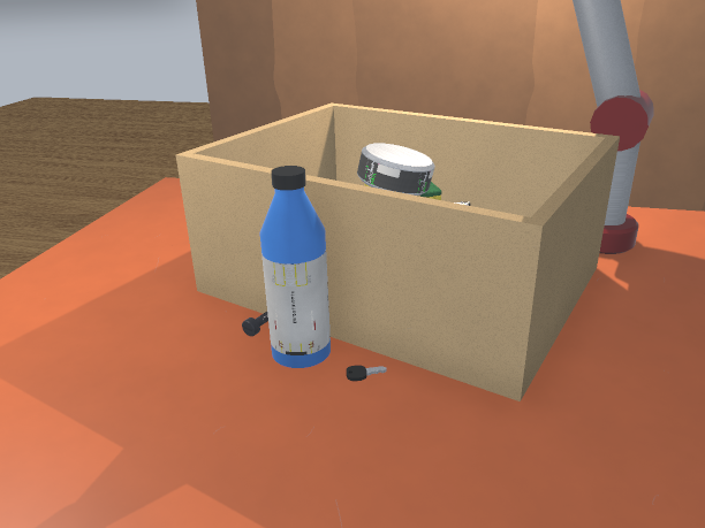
**Looking at this photo, what's the depth of the spot at pixel [160, 467] in metres? Number only.**
0.473

**Looking at this photo, what's the depth of the spot at pixel [556, 326] in metres? Number only.**
0.604

**Looking at this photo, what's the depth of the bottle @ [295, 273] in metres? Number only.**
0.536

